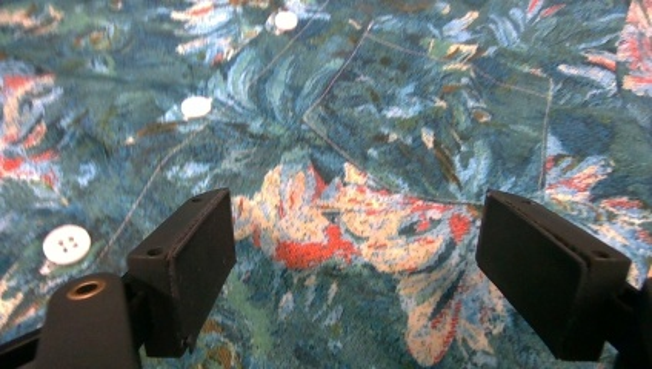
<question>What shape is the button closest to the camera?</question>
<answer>Round</answer>
<question>open gripper how much for the white button near <66, 245>?</question>
<answer>0.7 in</answer>
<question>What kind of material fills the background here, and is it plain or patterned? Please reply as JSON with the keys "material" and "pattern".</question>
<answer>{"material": "fabric", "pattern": "patterned"}</answer>
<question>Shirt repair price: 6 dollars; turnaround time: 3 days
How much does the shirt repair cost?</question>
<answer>6 dollars</answer>
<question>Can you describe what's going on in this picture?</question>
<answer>Two black gripper fingers reach in from the lower corners over a garment or cloth with a leafy, floral-looking print in blue-green, cream and red. A line of white buttons runs up the left side, and a stitched outline that looks like a pocket is visible toward the upper right.</answer>
